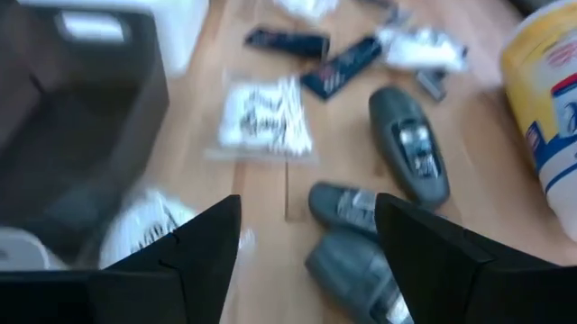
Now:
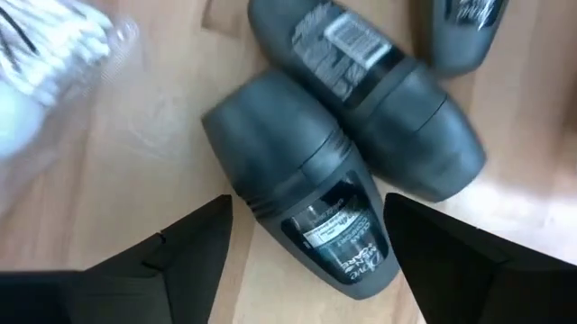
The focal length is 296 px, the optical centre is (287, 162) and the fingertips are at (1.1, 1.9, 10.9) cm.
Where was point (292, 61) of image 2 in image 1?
[342, 222]
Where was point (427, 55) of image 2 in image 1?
[415, 198]
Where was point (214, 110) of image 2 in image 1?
[310, 255]
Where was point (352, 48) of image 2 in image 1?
[370, 205]
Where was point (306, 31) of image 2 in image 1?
[342, 205]
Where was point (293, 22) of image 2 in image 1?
[335, 203]
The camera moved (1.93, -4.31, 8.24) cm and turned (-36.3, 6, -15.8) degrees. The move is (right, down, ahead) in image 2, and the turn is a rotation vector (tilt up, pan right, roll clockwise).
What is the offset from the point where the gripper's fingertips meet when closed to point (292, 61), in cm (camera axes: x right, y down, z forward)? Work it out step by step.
Match in image 1: (342, 222)
Lens distortion: small
Without the rotation = (342, 222) rotated by (36.3, -6, 15.8) degrees = (320, 38)
Disparity in x = 320 - 292 = 28 px
Pixels from centre = 320 - 287 = 33 px
Depth = (focal length × move right - pixels from centre × move ahead) / disparity = (296 × 1.93 - 33 × 8.24) / 28 = (571.28 - 271.92) / 28 = 299.36 / 28 = 10.7 cm
Right of the camera = (x - centre x) × depth / focal length = (292 - 287) × 10.7 / 296 = 0.2 cm
Down from the camera = (y - centre y) × depth / focal length = (61 - 162) × 10.7 / 296 = -3.7 cm
Offset = (right, down, depth) - fingertips = (0.2, -3.7, 10.7) - (1.1, 1.9, 10.9) = (-0.9, -5.6, -0.2) cm
Is that point where the fingertips would close? no
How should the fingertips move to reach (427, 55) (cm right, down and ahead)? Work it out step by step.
Match in image 1: (415, 198)
Lens distortion: small
Without the rotation = (415, 198) rotated by (36.3, -6, 15.8) degrees = (401, 35)
Disparity in x = 401 - 427 = -26 px
Pixels from centre = 401 - 287 = 114 px
Depth = (focal length × move right - pixels from centre × move ahead) / disparity = (296 × 1.93 - 114 × 8.24) / (-26) = (571.28 - 939.36) / (-26) = -368.08 / (-26) = 14.2 cm
Right of the camera = (x - centre x) × depth / focal length = (427 - 287) × 14.2 / 296 = 6.7 cm
Down from the camera = (y - centre y) × depth / focal length = (55 - 162) × 14.2 / 296 = -5.1 cm
Offset = (right, down, depth) - fingertips = (6.7, -5.1, 14.2) - (1.1, 1.9, 10.9) = (5.6, -7.0, 3.3) cm
Is that point where the fingertips would close? no
